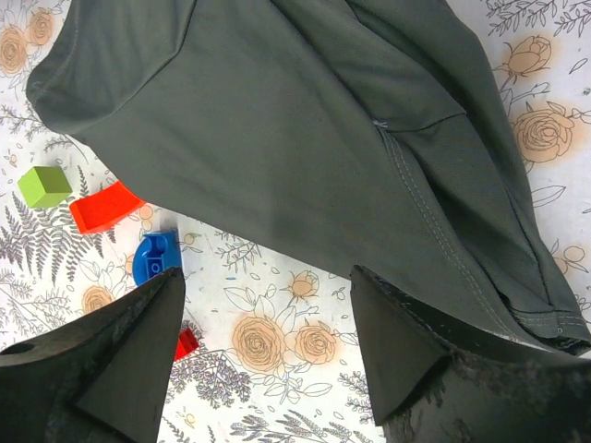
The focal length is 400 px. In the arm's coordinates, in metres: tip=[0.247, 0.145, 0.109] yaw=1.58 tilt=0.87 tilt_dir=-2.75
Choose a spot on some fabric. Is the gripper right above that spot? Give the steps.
Fabric: pixel (295, 119)
Spot straight below the gripper: (335, 243)
Offset right in the image ~ -0.014 m
Offset up in the image ~ 0.069 m
Image right, in the arm's axes = (cos(yaw), sin(yaw)) = (cos(1.58), sin(1.58)) = (-0.009, 1.000)
Image up, in the arm's axes = (-sin(yaw), cos(yaw)) = (-1.000, -0.009)
Move = offset right * image right + offset up * image up = -0.014 * (-0.009, 1.000) + 0.069 * (-1.000, -0.009) = (-0.069, -0.015) m
New position = tip + move = (0.247, 0.145) + (-0.069, -0.015) = (0.178, 0.130) m
Distance to move = sqrt((-0.069)**2 + (-0.015)**2) = 0.071 m
Lined up (within 0.02 m)? 0.071 >= 0.02, so no
